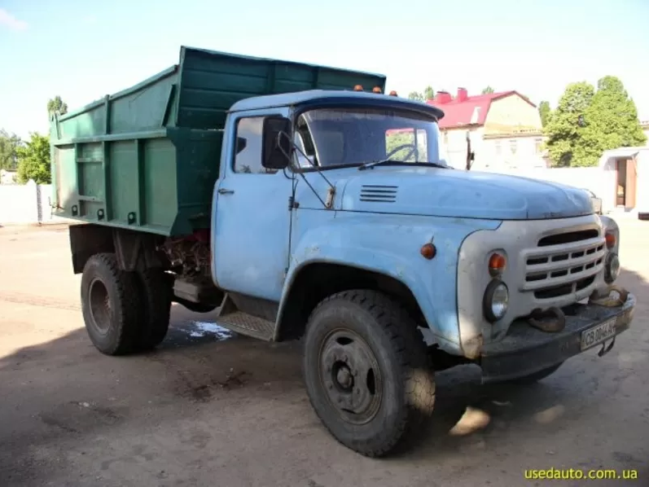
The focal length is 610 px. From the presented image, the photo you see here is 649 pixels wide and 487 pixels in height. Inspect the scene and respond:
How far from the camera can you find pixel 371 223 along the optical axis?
3.60 meters

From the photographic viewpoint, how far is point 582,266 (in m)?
3.73

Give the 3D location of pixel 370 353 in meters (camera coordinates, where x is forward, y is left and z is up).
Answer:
(3.54, -0.27, -0.64)

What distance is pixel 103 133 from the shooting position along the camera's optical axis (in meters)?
5.88

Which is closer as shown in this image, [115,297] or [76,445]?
[76,445]

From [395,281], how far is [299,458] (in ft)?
4.02

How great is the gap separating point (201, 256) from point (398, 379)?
2595 millimetres

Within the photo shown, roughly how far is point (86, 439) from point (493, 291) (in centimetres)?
282

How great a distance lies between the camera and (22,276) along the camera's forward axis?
10.9 m

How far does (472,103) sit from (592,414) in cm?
4453

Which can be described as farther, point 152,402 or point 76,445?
point 152,402

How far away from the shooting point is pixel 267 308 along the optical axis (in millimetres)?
4621

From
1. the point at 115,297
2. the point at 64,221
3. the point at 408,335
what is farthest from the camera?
the point at 64,221

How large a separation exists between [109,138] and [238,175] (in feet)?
5.56

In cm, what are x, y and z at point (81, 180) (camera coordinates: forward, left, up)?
(633, 253, 66)

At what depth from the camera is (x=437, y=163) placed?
15.8 feet

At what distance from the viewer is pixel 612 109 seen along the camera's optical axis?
32.1 metres

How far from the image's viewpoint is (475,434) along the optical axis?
4.00 metres

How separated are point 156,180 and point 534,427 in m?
3.47

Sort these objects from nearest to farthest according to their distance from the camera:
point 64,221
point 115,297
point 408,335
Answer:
point 408,335
point 115,297
point 64,221

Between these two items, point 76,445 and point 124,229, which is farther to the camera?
point 124,229

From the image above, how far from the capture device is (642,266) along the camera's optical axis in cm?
1031

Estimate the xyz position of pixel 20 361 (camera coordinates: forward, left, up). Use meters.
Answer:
(5.79, 2.90, -1.12)
